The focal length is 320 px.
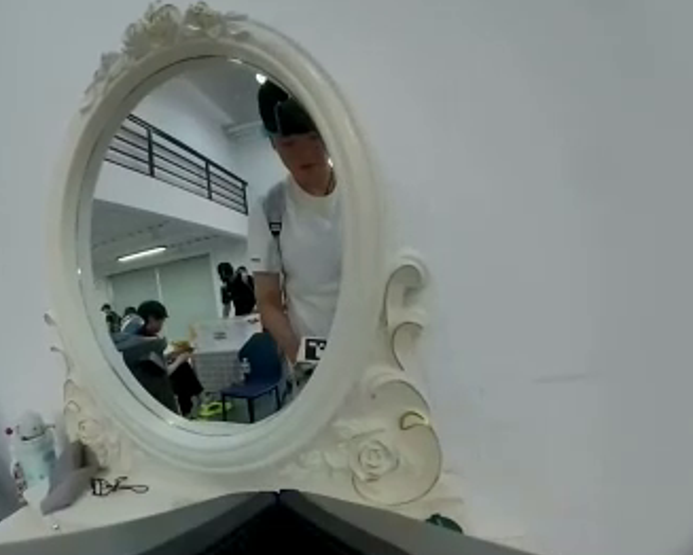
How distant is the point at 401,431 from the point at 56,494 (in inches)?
22.56

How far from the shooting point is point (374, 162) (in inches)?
14.51

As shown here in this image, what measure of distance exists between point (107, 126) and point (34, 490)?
68.1 cm

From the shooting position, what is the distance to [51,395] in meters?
0.436

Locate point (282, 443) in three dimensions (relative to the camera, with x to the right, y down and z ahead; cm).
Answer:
(-7.8, 21.5, 37.2)

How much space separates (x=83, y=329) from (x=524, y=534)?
2.594 ft

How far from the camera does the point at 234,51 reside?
38.6 cm

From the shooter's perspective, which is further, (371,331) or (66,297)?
(66,297)

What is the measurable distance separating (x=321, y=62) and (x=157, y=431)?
572mm

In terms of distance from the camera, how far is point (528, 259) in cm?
36.8

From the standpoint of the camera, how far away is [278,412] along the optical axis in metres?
0.394

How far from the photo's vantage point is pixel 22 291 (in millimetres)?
437

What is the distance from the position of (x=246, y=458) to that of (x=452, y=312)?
329 mm

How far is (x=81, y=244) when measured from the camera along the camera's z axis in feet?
1.472

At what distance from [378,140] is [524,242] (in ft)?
0.664

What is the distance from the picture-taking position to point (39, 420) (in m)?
0.409

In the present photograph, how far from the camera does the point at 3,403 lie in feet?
1.551

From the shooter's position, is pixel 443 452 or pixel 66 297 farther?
pixel 66 297

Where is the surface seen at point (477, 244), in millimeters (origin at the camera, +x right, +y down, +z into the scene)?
(151, -40, 372)

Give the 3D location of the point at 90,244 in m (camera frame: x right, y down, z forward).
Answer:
(-0.450, -0.078, 0.466)
